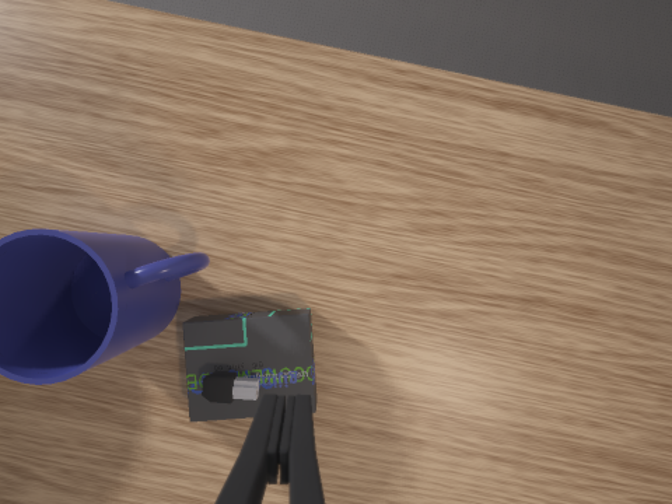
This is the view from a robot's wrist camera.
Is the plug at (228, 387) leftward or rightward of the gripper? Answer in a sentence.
It's left for the plug at (228, 387).
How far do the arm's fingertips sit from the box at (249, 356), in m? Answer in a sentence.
I'd put it at 0.142 m.
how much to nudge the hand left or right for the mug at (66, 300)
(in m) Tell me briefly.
Just about 0.166 m left.
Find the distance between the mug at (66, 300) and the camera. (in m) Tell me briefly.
Looks like 0.272 m.
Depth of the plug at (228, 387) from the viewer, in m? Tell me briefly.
Depth: 0.244 m.
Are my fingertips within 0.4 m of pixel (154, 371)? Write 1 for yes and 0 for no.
1
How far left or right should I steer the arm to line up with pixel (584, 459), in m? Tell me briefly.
Just about 0.199 m right.
